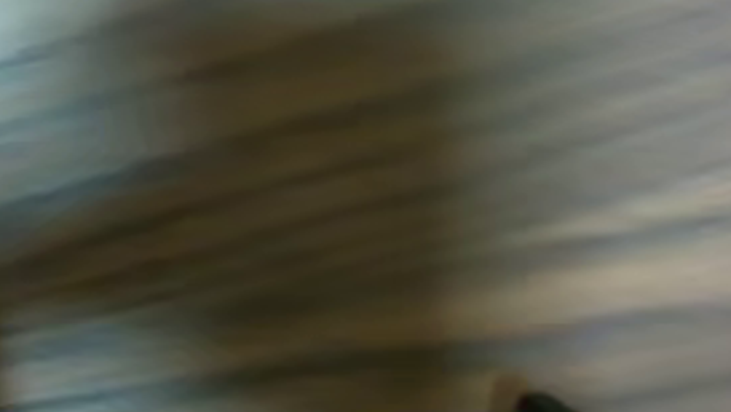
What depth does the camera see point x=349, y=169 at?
Close to 0.102 metres.

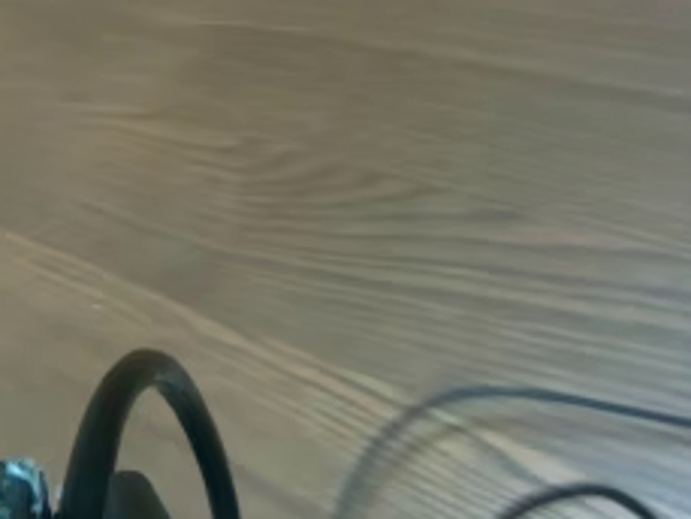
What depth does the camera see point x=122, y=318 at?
Close to 0.628 metres.

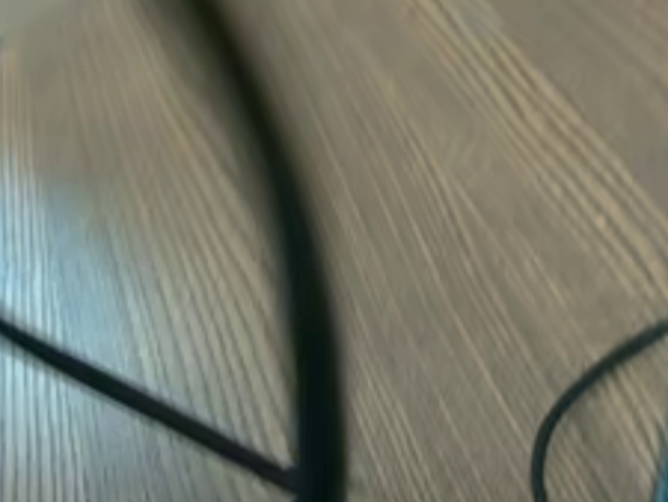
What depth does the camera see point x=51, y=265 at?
Close to 0.548 metres.

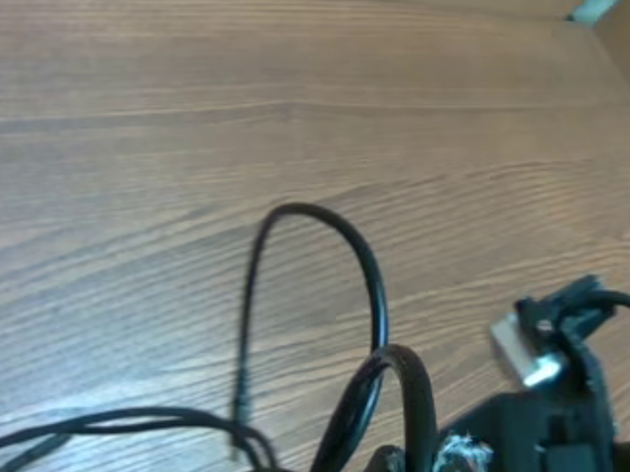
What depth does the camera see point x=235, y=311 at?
Close to 0.496 metres.

